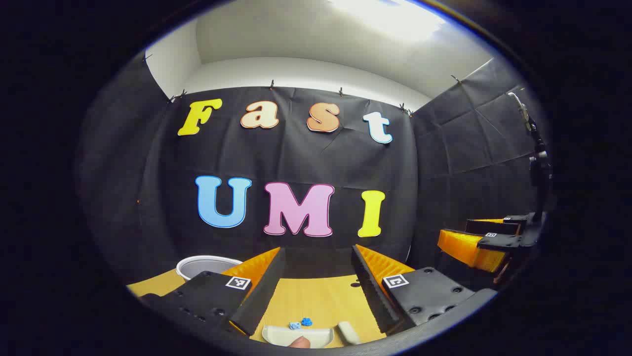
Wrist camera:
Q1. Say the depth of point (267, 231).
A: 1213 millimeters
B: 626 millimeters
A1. B

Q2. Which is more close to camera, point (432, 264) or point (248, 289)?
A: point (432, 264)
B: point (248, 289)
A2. B

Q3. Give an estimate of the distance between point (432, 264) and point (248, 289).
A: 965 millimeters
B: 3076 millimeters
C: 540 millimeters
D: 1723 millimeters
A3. A

